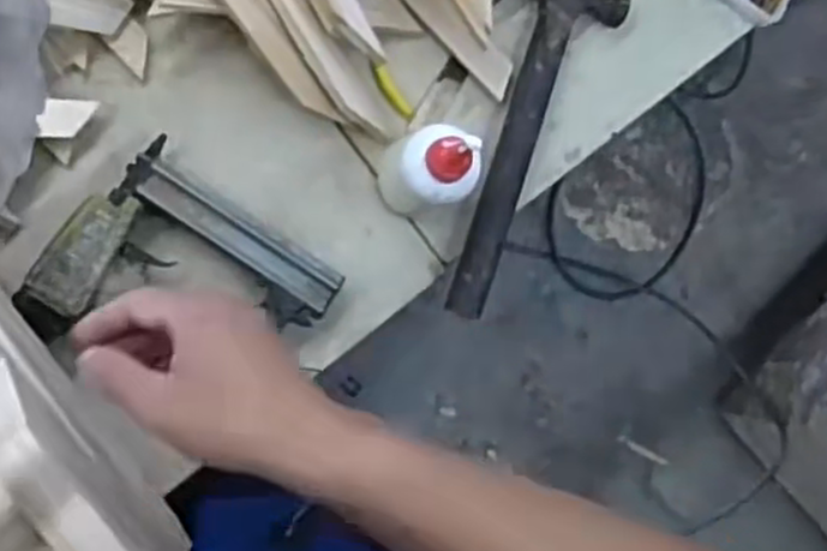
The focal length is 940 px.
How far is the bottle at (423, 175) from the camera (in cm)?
65.1
